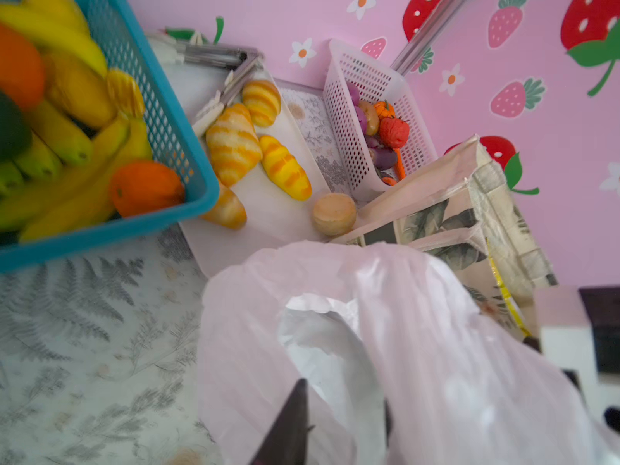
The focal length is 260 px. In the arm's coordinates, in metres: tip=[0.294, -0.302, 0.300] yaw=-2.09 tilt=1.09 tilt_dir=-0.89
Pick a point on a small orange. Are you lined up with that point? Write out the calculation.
Small orange: pixel (148, 188)
Going straight down, the gripper lands at: (202, 398)
Offset right in the image ≈ -0.108 m
Offset up in the image ≈ 0.178 m
Image right, in the arm's axes = (cos(yaw), sin(yaw)) = (cos(-2.09), sin(-2.09)) = (-0.496, -0.868)
Image up, in the arm's axes = (-sin(yaw), cos(yaw)) = (0.868, -0.496)
Move = offset right × image right + offset up × image up = -0.108 × (-0.496, -0.868) + 0.178 × (0.868, -0.496) = (0.208, 0.005) m
Target = tip + move = (0.294, -0.302) + (0.208, 0.005) = (0.502, -0.297) m
Distance to move = √(0.208² + 0.005²) = 0.208 m
Lined up (within 0.02 m)? 0.208 ≥ 0.02, so no
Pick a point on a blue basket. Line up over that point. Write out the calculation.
Blue basket: pixel (117, 33)
Going straight down, the gripper lands at: (202, 398)
Offset right in the image ≈ -0.191 m
Offset up in the image ≈ 0.354 m
Image right, in the arm's axes = (cos(yaw), sin(yaw)) = (cos(-2.09), sin(-2.09)) = (-0.496, -0.868)
Image up, in the arm's axes = (-sin(yaw), cos(yaw)) = (0.868, -0.496)
Move = offset right × image right + offset up × image up = -0.191 × (-0.496, -0.868) + 0.354 × (0.868, -0.496) = (0.402, -0.010) m
Target = tip + move = (0.294, -0.302) + (0.402, -0.010) = (0.696, -0.312) m
Distance to move = √(0.402² + (-0.010)²) = 0.402 m
Lined up already (within 0.02 m)? 0.402 ≥ 0.02, so no
